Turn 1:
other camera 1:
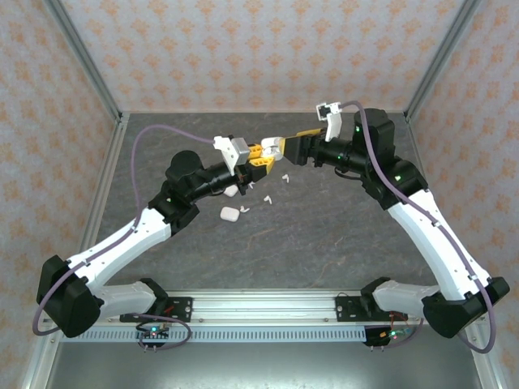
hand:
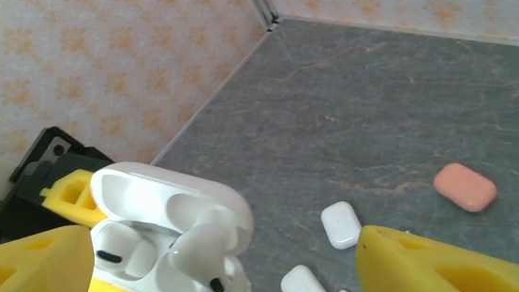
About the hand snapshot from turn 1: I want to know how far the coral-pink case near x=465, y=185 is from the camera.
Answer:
roughly 424 mm
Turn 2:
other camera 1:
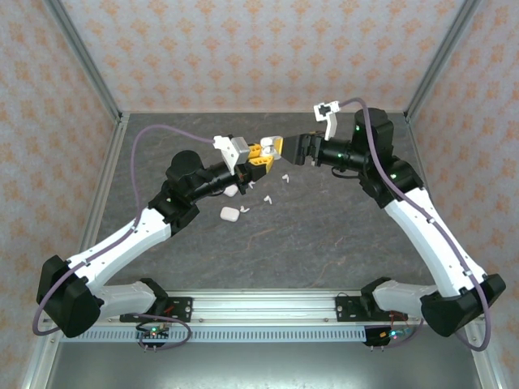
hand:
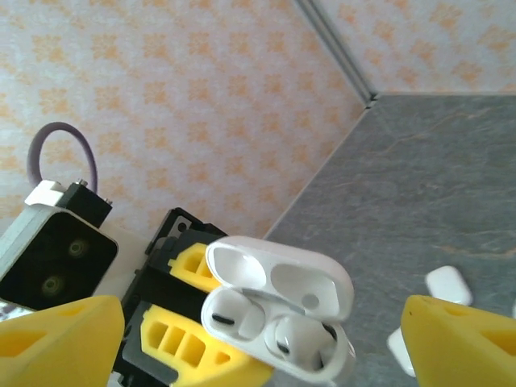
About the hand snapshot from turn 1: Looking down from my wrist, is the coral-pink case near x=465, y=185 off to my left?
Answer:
no
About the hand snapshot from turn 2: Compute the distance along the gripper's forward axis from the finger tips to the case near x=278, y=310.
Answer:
roughly 16 mm
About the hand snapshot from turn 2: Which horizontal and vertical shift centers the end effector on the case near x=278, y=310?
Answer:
right by 6 mm, down by 17 mm
